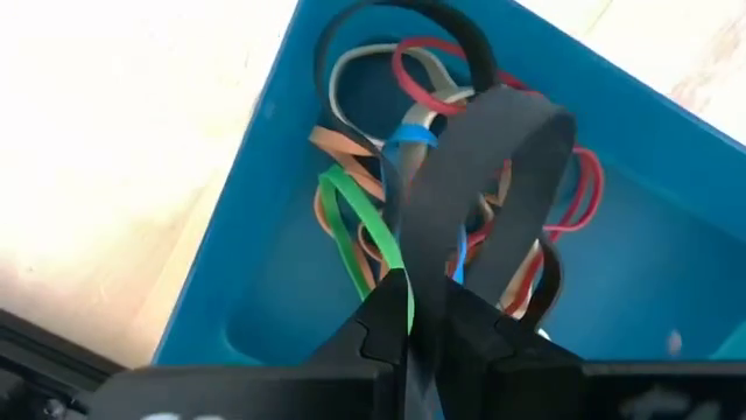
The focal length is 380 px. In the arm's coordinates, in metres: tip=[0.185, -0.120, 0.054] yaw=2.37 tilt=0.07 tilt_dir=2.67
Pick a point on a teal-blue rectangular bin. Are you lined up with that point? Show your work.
Teal-blue rectangular bin: at (656, 257)
Going straight down, the gripper lands at: (389, 211)
Gap right in the picture ≈ 0.129 m
Gap up in the picture ≈ -0.025 m
Picture right, in the arm's axes = (cos(yaw), sin(yaw)) = (cos(2.37), sin(2.37)) = (-0.717, 0.697)
Picture up, in the arm's axes = (-sin(yaw), cos(yaw)) = (-0.697, -0.717)
Move = gap right × picture right + gap up × picture up = 0.129 × (-0.717, 0.697) + (-0.025) × (-0.697, -0.717) = (-0.075, 0.108) m
New position = tip + move = (0.185, -0.120) + (-0.075, 0.108) = (0.110, -0.012) m
Length of the move = √((-0.075)² + 0.108²) = 0.131 m
Lined up (within 0.02 m)? 0.131 ≥ 0.02, so no
